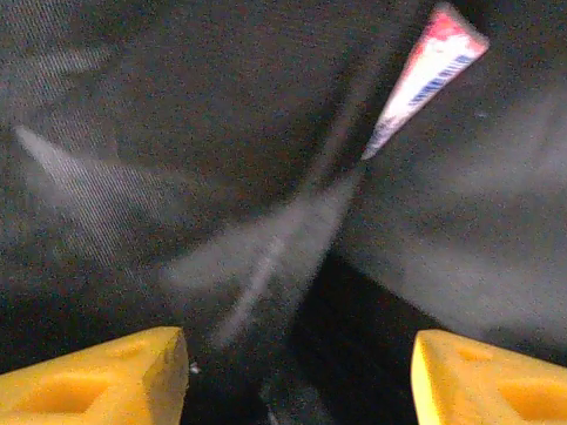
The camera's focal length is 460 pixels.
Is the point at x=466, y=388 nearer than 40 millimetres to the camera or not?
No
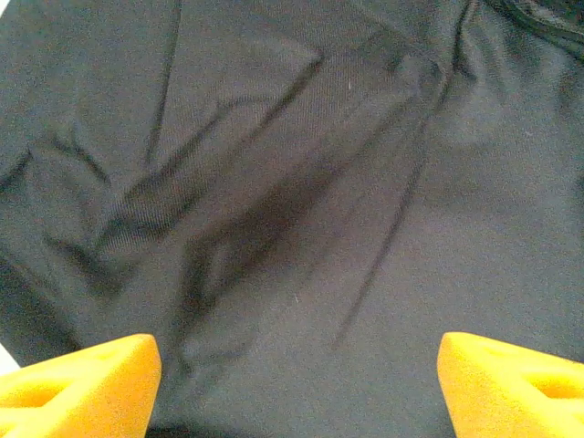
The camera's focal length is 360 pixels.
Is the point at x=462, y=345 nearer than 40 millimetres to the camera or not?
No
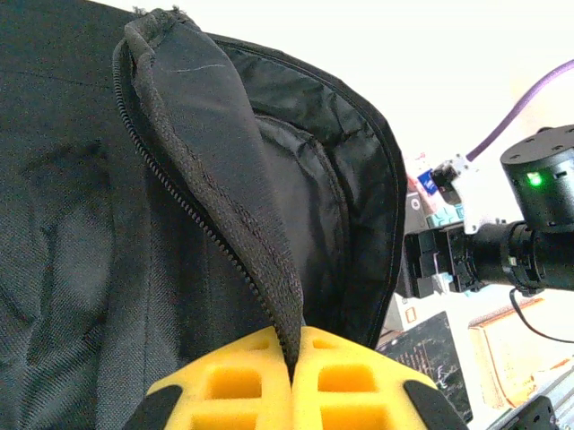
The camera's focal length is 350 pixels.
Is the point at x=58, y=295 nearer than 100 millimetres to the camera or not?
No
